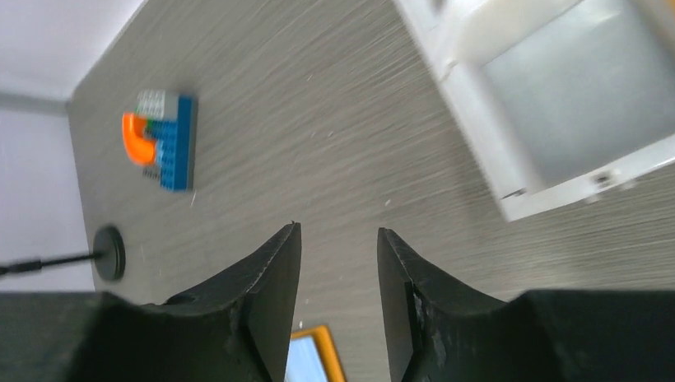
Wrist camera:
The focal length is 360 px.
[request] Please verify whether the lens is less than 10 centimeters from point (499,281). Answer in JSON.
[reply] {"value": false}
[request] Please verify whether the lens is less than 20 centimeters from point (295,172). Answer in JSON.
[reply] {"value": false}
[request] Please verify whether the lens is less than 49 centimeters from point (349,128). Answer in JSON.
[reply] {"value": true}
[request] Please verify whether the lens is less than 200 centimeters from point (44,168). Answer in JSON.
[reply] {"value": true}
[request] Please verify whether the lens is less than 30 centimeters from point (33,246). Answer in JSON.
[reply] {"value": false}
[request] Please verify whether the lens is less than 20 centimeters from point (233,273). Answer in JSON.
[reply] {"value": true}
